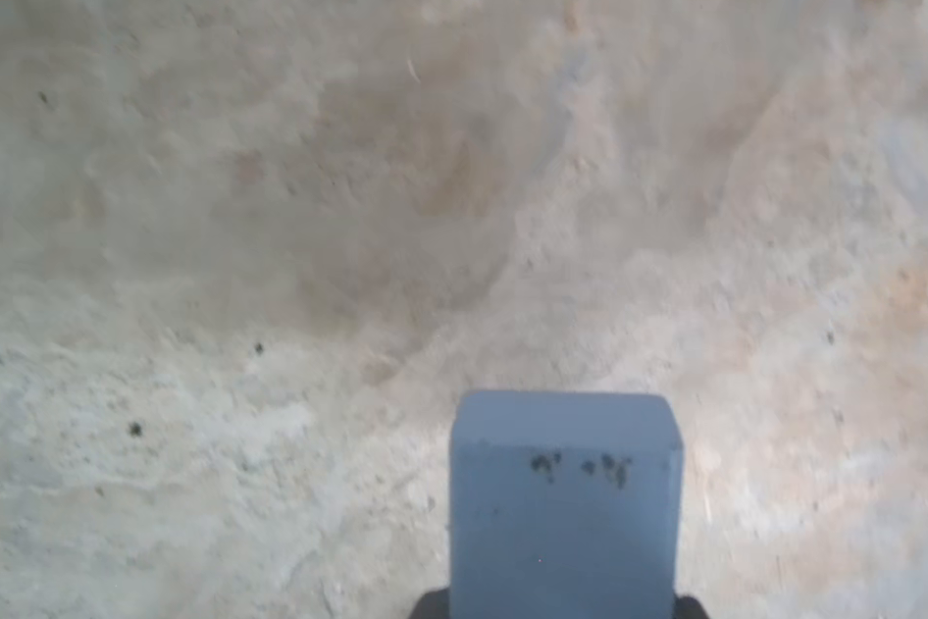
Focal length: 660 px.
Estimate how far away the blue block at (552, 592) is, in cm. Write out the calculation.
True size ≈ 2.8 cm
Edge pixels: (449, 591), (674, 595)
Size in pixels = √((674 − 449)² + (595 − 591)²) = 225 px
Distance = focal length × true size ÷ size in pixels = 660 × 2.8 ÷ 225 = 8.2 cm
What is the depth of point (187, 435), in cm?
15.0
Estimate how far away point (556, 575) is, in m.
0.08
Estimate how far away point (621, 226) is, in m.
0.14
